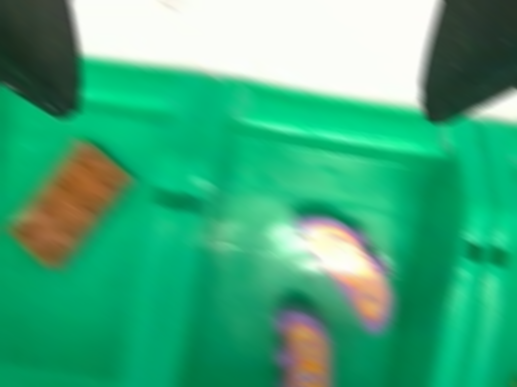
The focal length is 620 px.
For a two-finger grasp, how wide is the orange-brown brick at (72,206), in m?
0.036 metres.
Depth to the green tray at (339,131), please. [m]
0.276 metres.
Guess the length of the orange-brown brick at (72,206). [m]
0.068 metres.
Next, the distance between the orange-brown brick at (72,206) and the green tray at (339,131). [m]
0.143 metres.
